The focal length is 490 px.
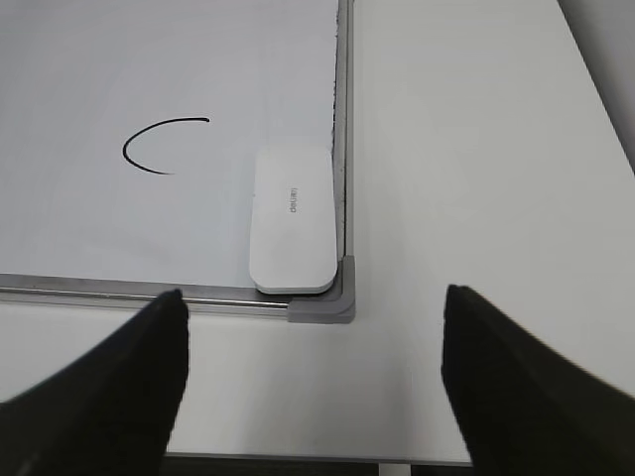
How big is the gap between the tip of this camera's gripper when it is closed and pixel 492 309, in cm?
4.2

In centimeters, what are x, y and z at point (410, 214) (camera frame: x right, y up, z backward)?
(7.3, 0.4, -39.4)

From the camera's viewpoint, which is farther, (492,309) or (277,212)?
(277,212)

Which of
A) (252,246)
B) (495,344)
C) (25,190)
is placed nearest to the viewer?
(495,344)

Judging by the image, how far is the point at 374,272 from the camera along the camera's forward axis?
0.36 meters

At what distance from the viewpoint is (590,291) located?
14.14 inches

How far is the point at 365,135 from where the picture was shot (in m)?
0.44

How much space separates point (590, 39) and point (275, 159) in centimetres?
38.7

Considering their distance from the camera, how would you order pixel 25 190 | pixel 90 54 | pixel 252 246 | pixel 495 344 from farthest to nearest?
pixel 90 54, pixel 25 190, pixel 252 246, pixel 495 344

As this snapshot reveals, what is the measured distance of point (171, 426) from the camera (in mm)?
108

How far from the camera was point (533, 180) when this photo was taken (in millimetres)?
417

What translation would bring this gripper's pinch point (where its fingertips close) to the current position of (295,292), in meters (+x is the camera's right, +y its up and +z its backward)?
(-0.016, -0.024, -0.210)

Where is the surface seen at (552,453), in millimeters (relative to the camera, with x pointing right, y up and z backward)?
(34, -34, -72)

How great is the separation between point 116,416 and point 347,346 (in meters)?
0.26

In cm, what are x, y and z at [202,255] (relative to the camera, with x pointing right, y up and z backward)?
(-8.7, -2.6, -36.2)

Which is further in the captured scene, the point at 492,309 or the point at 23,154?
the point at 23,154

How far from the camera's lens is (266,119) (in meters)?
0.44

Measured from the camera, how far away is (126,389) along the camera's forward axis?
8.4 centimetres

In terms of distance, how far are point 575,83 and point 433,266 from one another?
27.0cm

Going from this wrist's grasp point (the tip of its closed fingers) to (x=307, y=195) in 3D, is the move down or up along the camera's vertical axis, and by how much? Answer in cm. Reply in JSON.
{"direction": "up", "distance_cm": 4.4}

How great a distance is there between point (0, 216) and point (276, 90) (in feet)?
0.83

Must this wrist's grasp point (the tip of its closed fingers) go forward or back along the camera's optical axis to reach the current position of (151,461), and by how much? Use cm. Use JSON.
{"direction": "back", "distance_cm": 2.5}

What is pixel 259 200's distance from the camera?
37.8 cm

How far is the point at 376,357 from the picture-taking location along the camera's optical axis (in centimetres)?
32.7

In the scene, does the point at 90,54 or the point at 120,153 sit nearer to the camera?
the point at 120,153

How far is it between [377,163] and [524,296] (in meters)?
0.16

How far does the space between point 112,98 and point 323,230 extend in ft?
0.81
